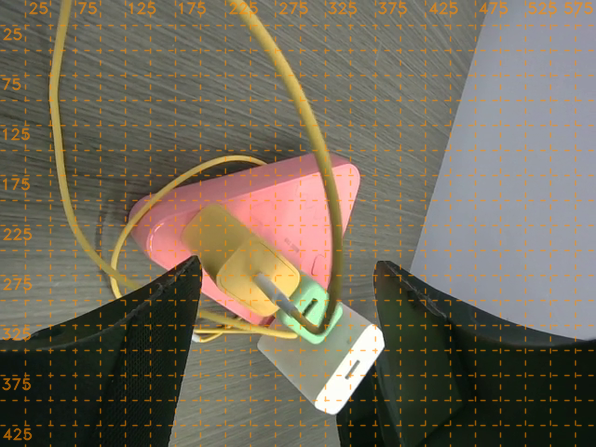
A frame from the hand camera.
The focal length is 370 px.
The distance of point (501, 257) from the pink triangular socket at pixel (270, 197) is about 14 inches.
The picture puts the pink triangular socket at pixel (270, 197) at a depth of 8 inches.
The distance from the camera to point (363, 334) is 8 inches.
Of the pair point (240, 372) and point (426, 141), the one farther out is point (426, 141).
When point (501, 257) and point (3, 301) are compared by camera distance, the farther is point (501, 257).
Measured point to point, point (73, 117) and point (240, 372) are 8 inches apart.
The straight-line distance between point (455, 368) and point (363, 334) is 5 inches.
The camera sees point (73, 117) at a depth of 6 inches.
